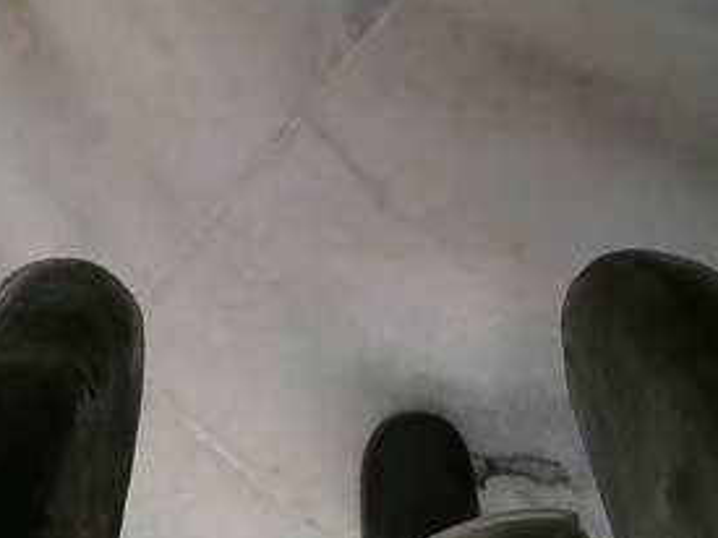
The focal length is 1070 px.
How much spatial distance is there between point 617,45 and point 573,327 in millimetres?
596

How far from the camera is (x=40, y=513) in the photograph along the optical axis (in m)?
0.06

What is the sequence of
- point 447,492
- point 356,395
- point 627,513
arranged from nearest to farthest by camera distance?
1. point 627,513
2. point 447,492
3. point 356,395

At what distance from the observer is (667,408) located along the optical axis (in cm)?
8.2

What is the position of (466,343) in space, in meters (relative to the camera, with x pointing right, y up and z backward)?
(0.065, -0.046, -0.660)

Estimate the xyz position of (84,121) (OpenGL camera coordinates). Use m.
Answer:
(-0.172, 0.092, -0.656)

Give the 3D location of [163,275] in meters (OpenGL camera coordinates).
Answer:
(-0.122, -0.004, -0.654)

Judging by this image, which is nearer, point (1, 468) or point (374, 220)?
point (1, 468)

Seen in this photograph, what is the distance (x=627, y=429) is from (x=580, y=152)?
59.6 centimetres

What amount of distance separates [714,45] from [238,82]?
29.6 cm

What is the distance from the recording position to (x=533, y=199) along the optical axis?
2.187ft

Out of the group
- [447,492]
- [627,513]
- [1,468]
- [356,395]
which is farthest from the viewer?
[356,395]

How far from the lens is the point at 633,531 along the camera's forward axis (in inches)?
3.68

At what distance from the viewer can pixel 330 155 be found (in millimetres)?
661

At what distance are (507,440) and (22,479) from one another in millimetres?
613

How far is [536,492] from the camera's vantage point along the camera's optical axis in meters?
0.66

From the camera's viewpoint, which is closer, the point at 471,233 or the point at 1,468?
the point at 1,468

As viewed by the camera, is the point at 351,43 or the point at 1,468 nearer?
the point at 1,468

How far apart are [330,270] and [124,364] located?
56.8 cm

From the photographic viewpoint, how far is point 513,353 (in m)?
0.66

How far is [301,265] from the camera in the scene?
0.66 metres

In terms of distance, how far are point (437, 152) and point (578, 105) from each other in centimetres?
9.2

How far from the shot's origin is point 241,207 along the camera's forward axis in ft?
2.16
